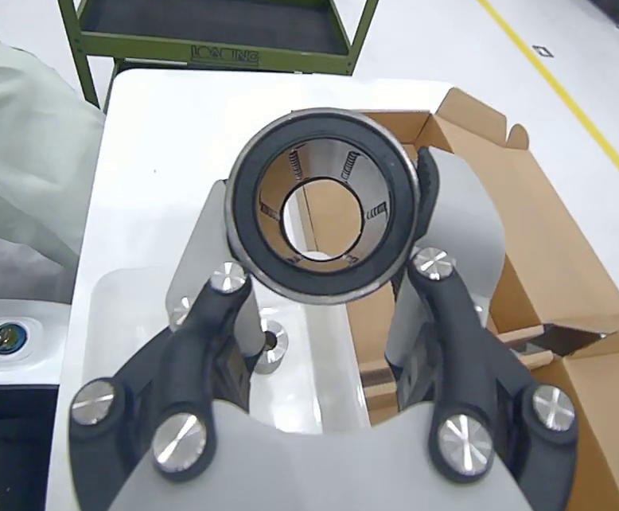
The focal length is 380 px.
| depth to point column 613, row 198 | 1554 mm. |
| depth to point column 189, row 350 | 81 mm. |
| depth to point column 23, row 232 | 607 mm. |
| depth to point column 404, row 323 | 96 mm. |
| depth to point column 491, row 275 | 94 mm. |
| depth to point column 411, row 59 | 1741 mm. |
| point column 610, row 5 depth value | 2890 mm. |
